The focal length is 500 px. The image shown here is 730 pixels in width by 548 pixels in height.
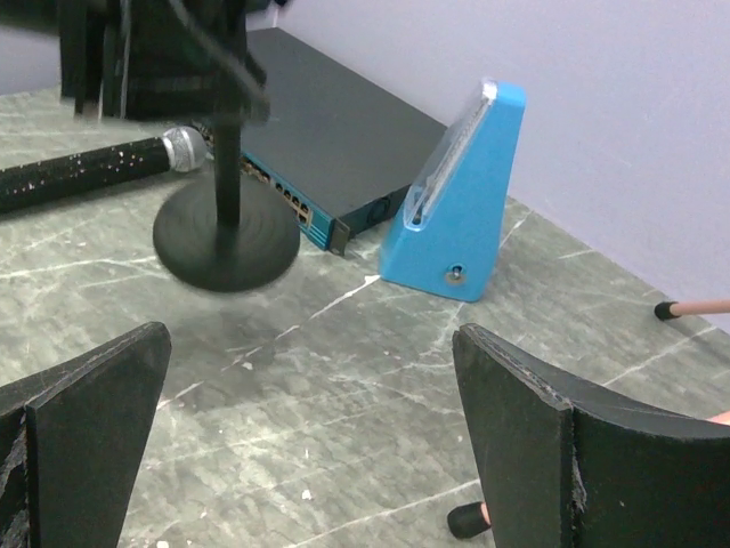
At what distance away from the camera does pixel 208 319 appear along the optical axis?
0.420m

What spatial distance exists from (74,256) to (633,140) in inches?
23.56

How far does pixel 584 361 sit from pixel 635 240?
8.01 inches

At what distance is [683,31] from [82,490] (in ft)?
2.061

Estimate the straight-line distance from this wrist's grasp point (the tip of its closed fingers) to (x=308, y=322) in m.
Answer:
0.299

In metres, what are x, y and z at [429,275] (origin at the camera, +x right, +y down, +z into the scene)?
(0.063, 0.002, 0.496)

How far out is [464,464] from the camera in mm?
381

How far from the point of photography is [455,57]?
675mm

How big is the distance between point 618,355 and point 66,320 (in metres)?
0.511

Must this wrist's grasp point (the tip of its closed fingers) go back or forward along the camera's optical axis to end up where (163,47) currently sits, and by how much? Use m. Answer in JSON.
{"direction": "forward", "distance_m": 0.072}

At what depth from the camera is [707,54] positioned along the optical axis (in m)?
0.506

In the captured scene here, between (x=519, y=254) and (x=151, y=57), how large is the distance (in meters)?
0.474

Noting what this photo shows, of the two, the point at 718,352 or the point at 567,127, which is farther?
the point at 567,127

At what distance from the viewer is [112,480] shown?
0.108 m

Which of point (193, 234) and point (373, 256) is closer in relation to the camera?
point (193, 234)

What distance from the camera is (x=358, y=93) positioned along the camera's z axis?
71.3 centimetres

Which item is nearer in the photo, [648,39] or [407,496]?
[407,496]

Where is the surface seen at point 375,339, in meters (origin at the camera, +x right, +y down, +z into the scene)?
(0.009, 0.059, 0.448)

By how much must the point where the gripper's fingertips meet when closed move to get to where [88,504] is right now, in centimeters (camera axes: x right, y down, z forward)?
(-4.0, 2.9, -5.2)

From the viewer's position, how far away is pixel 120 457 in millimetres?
112

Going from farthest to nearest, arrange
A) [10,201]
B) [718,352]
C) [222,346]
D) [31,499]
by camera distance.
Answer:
[718,352], [10,201], [222,346], [31,499]

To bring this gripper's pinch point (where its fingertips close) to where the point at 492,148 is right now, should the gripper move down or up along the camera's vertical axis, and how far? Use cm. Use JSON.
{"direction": "up", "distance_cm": 12.2}

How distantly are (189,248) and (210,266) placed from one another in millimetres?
21

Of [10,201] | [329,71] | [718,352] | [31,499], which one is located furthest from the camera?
[329,71]

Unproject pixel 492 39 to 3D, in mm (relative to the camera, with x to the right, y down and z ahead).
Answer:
(160, -297, 635)

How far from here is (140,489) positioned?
31.0cm

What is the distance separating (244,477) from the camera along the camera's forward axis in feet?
1.089
